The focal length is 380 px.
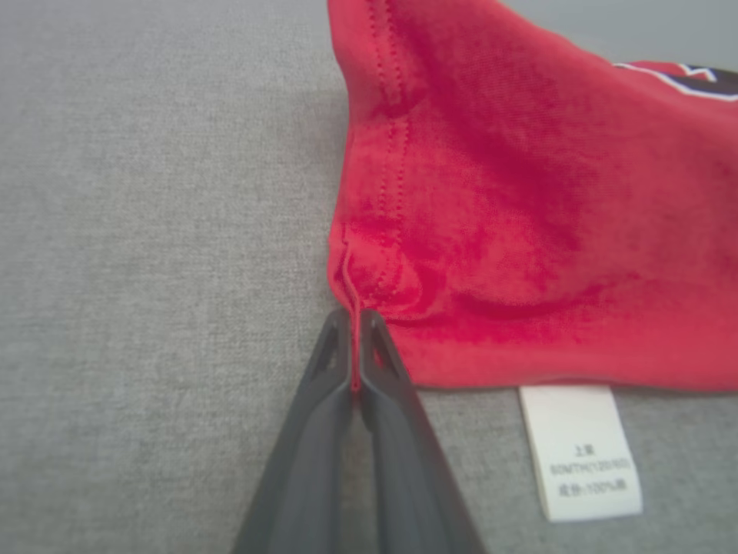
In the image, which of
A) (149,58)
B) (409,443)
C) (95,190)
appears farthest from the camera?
(149,58)

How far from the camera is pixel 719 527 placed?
0.09 m

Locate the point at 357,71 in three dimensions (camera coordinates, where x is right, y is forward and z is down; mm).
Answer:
(-3, 108, -60)

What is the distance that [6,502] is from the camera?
0.240 feet

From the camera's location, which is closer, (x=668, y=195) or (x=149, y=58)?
(x=668, y=195)

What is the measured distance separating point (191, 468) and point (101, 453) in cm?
2.0

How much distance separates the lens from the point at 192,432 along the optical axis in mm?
86

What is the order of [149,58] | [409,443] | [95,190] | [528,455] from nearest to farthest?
[409,443], [528,455], [95,190], [149,58]

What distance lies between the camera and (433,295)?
0.342 ft

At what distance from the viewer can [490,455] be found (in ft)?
0.31

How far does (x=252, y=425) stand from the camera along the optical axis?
8.9 cm

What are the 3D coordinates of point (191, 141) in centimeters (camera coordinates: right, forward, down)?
(-6.5, 13.5, -5.0)

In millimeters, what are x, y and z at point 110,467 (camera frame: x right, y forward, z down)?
(-56, 80, 41)

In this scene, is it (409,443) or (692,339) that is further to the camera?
(692,339)

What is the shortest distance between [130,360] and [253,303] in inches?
1.27

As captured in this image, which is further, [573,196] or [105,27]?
[105,27]

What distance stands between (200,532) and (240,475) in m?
0.01

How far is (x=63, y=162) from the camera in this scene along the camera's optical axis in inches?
4.82

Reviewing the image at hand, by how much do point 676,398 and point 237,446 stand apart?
122mm

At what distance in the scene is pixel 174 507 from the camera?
0.08 m

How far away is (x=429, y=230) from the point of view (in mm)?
112

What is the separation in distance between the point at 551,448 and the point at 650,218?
0.07m

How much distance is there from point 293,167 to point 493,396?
9.8cm
